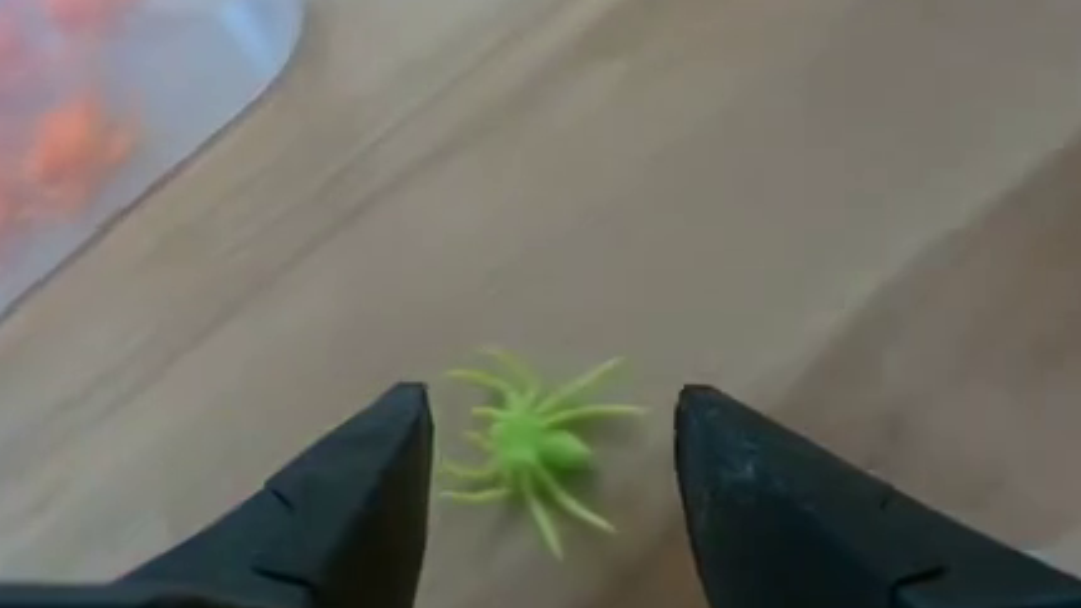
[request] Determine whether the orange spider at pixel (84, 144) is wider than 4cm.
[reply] No.
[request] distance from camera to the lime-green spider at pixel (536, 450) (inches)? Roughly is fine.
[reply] 5in.
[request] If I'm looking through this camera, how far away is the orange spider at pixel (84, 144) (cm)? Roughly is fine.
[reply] 17cm.
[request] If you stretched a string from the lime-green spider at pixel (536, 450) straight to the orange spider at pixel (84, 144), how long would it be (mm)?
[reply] 111mm.
